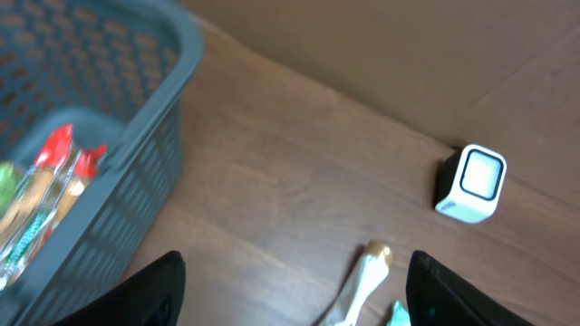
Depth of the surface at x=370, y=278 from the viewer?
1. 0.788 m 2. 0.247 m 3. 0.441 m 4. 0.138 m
3. 0.441 m

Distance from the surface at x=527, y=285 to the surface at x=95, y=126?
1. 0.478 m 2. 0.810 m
2. 0.810 m

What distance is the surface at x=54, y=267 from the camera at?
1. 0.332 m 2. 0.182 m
2. 0.182 m

